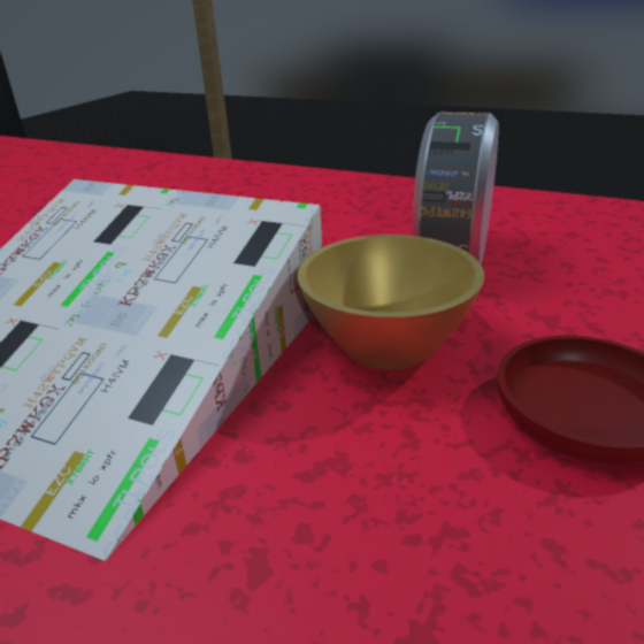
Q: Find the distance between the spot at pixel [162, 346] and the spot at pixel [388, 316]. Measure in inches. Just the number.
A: 3.6
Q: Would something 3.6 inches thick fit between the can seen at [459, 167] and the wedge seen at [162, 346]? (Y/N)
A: N.
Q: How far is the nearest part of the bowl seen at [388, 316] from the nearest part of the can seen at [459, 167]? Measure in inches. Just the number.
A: 0.5
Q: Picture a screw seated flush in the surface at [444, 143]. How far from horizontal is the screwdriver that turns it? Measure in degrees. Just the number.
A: 53
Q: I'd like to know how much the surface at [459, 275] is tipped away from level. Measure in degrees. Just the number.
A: 69
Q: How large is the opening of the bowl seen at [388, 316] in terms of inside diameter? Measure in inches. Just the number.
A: 2.9
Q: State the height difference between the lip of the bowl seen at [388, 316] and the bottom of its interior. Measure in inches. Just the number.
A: 1.3
